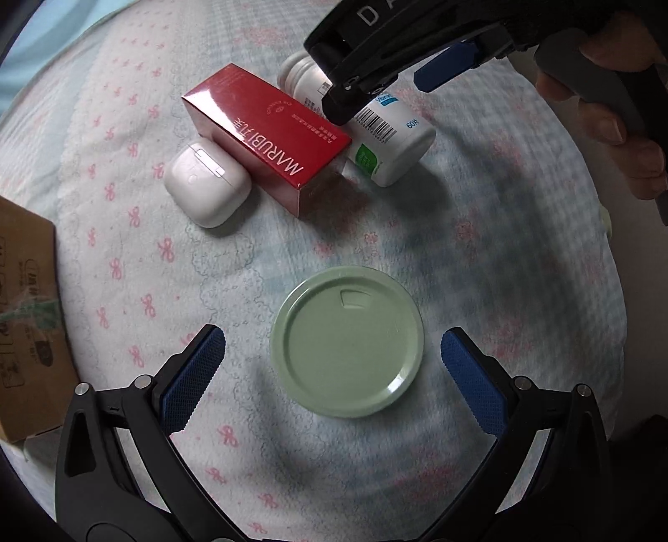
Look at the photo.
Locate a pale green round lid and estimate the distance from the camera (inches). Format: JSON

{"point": [347, 342], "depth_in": 4.7}

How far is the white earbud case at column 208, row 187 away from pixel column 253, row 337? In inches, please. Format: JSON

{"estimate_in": 3.4}

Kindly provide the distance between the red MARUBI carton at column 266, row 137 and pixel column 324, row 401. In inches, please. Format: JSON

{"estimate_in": 5.3}

